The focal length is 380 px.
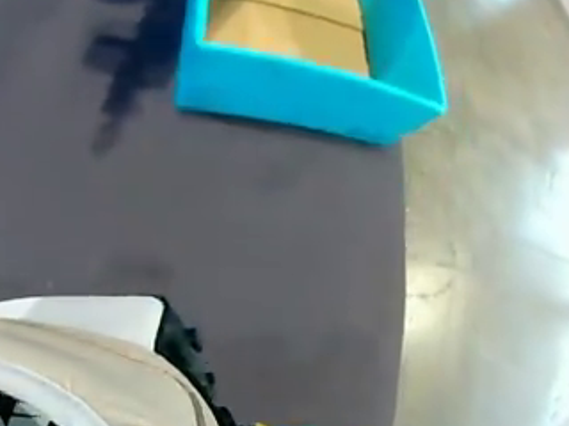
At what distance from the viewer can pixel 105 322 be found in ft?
0.341

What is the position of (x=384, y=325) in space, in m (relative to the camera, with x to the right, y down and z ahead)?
(0.143, 0.150, 0.491)

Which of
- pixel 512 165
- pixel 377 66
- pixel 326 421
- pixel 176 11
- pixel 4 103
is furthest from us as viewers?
pixel 512 165

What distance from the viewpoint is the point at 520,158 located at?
2072 mm

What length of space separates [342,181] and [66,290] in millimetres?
369

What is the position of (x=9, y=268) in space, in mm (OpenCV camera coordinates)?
(-297, 48, 325)

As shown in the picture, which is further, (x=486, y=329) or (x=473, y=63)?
(x=473, y=63)

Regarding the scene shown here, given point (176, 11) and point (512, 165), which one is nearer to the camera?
point (176, 11)

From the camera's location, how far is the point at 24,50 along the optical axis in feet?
1.235

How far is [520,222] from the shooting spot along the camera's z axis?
194.5 centimetres

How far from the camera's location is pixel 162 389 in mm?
76

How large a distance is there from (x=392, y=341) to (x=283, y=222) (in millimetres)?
229

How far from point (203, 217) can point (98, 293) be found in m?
0.146

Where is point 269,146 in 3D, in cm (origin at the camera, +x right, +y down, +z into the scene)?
(-1.8, -8.5, 47.2)

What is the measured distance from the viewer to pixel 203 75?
0.363 metres

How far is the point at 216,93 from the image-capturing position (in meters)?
0.402

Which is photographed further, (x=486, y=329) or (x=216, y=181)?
(x=486, y=329)

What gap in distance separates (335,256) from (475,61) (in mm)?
2282

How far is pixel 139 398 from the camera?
0.223ft

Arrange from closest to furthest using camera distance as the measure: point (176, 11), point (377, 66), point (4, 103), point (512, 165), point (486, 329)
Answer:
1. point (4, 103)
2. point (176, 11)
3. point (377, 66)
4. point (486, 329)
5. point (512, 165)

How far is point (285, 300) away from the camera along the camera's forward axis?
1.446ft

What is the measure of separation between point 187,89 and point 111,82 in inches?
4.26

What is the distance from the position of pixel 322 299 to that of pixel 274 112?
0.785 feet
